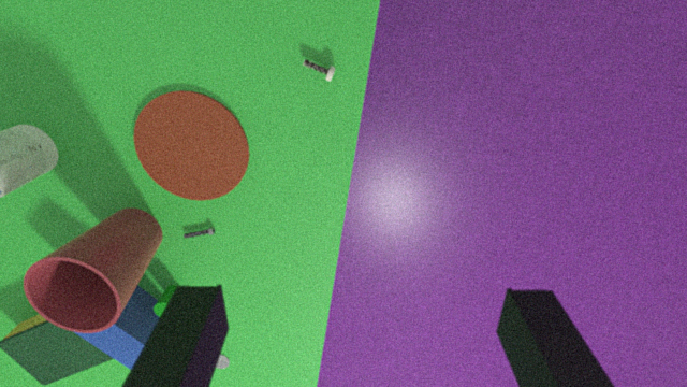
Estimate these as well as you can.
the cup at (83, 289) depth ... 0.347 m.
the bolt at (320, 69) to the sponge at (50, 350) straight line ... 0.405 m.
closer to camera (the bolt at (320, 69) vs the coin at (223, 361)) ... The bolt.
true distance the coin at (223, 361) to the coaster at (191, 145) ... 0.261 m.
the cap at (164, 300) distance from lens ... 0.399 m.
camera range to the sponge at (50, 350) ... 0.423 m.
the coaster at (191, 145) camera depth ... 0.350 m.
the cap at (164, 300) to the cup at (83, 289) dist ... 0.074 m.
